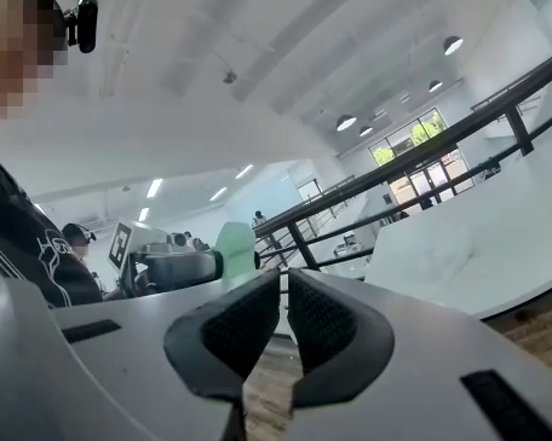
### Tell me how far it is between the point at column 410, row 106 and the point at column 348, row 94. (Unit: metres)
2.81

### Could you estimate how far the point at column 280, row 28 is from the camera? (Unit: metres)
2.12

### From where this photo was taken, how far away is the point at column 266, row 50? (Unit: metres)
2.50

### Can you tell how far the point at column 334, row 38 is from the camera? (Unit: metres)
2.58

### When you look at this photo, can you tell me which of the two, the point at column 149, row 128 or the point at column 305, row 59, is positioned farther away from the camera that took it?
point at column 305, row 59

